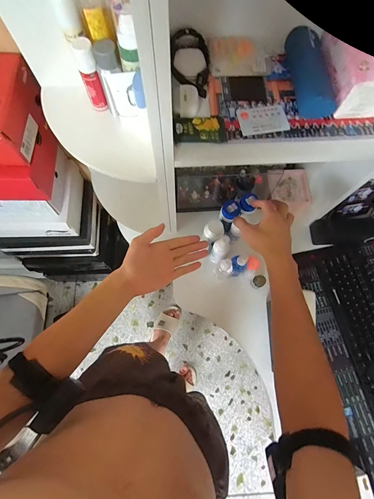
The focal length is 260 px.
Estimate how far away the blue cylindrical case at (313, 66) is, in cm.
46.5
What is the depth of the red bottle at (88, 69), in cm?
45.8
